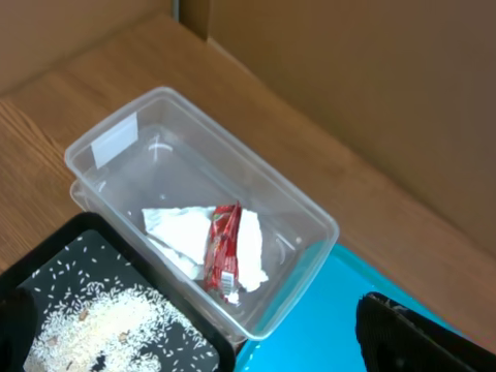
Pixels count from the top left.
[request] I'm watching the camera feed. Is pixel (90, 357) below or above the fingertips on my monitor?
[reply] below
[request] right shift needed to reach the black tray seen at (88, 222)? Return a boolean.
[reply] false
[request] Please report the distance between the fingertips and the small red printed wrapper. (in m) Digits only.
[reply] 0.337
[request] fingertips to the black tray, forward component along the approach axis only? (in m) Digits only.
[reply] 0.313
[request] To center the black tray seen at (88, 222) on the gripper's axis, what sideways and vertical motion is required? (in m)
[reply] left 0.148, then down 0.169
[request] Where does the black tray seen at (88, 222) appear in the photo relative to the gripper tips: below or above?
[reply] above
